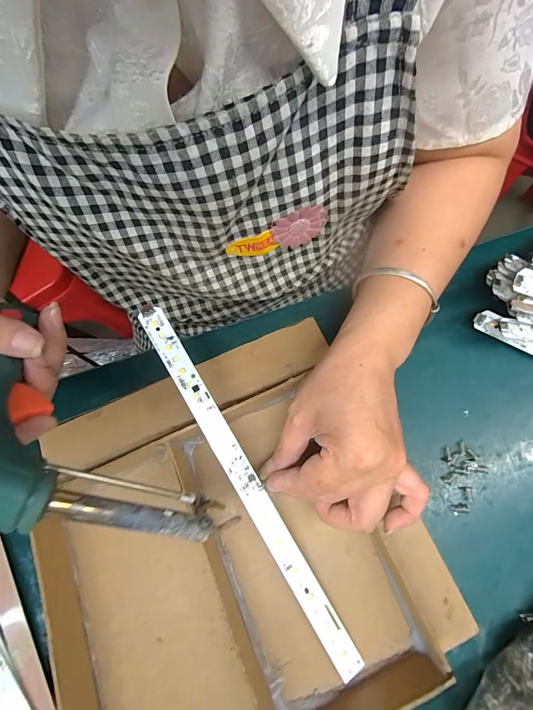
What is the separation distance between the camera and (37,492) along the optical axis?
149mm

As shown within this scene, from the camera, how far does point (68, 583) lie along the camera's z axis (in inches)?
9.47

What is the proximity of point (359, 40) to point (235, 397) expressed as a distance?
235mm

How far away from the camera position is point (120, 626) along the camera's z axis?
241 mm

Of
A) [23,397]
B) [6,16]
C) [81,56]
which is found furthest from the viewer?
[23,397]

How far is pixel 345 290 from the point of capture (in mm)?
293

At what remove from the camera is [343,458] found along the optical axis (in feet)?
0.59

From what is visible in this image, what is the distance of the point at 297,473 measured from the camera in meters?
0.20

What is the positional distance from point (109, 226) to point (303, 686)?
0.32 metres

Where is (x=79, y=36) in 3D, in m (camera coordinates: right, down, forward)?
(-0.086, -0.147, 0.150)

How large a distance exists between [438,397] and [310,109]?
8.97 inches

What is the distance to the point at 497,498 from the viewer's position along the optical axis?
0.24 meters

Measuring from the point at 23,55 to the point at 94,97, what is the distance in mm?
28

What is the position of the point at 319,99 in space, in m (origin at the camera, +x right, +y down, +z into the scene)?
(0.027, -0.129, 0.159)

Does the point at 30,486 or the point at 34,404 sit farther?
the point at 34,404

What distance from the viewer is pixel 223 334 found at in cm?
30.0

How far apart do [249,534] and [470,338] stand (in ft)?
0.81

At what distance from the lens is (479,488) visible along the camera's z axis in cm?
24.7

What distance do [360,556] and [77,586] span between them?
20.7cm

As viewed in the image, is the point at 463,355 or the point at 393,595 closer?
the point at 393,595

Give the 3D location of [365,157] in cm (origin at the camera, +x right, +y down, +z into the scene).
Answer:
(5.8, -11.5, 18.3)

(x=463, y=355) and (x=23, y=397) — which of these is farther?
(x=463, y=355)

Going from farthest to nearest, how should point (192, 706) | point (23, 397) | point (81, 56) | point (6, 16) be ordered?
point (192, 706)
point (23, 397)
point (81, 56)
point (6, 16)
